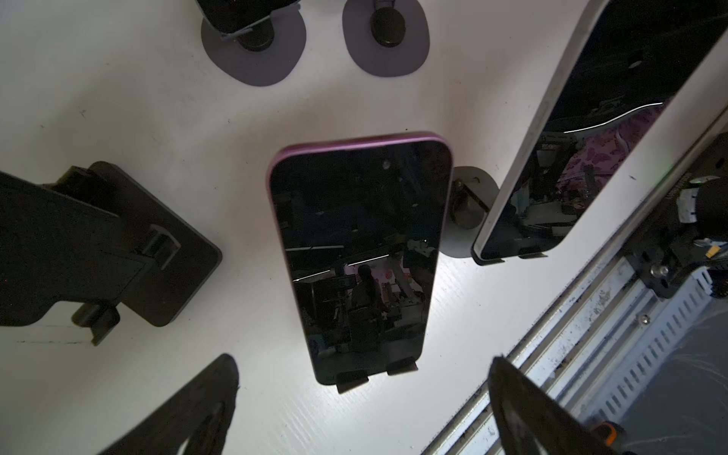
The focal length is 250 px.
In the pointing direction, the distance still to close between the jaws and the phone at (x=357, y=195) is 3.0 centimeters.
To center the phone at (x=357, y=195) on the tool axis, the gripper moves 0.2 centimeters to the left and 5.4 centimeters up.
